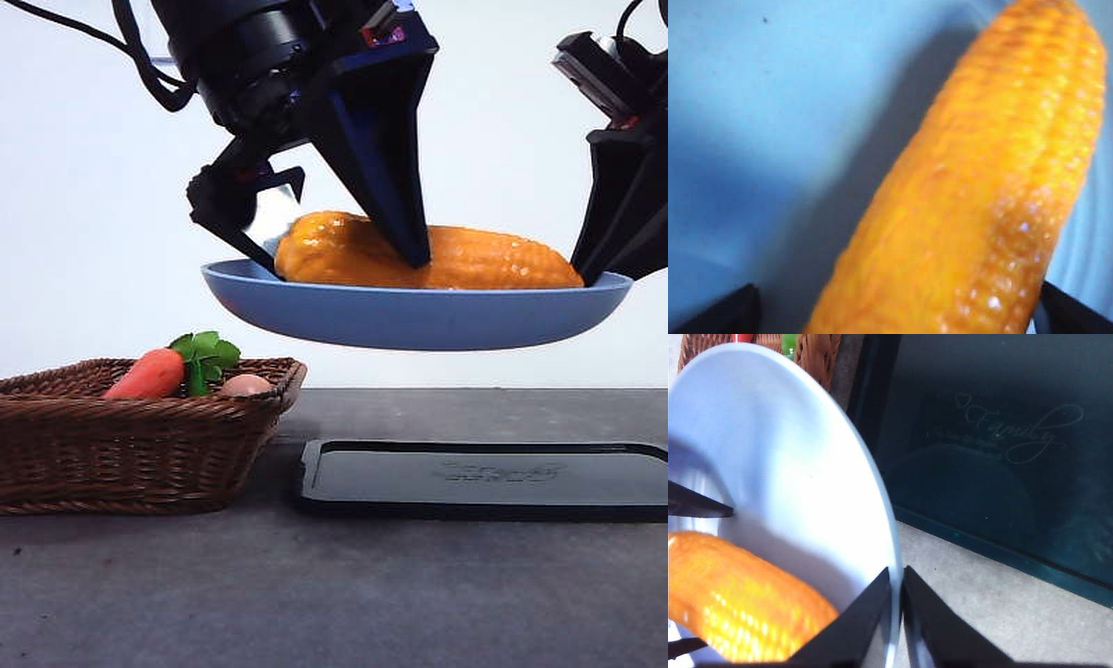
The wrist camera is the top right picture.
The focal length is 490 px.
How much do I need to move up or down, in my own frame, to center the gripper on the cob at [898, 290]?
The cob at [898, 290] is 14 millimetres up.
